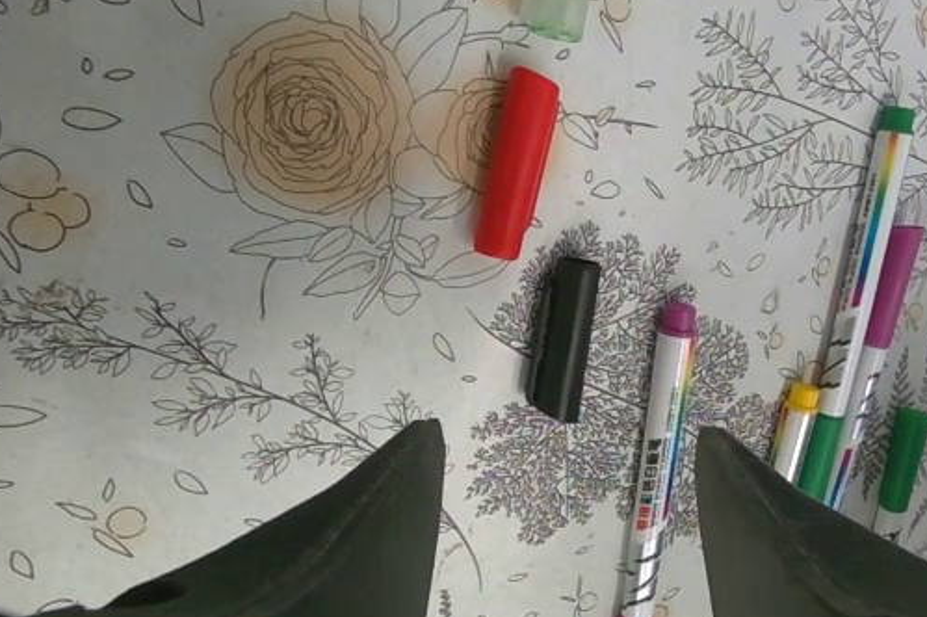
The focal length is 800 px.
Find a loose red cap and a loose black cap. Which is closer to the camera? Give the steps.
Loose red cap: at (513, 160), depth: about 17.7 cm
Loose black cap: at (563, 335), depth: about 19.8 cm
Compare the depths: 17.7 < 19.8
Answer: loose red cap
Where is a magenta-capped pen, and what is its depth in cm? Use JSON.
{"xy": [652, 500], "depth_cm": 23.2}
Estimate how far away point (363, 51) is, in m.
0.162
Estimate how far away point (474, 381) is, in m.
0.199
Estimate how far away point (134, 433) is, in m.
0.160
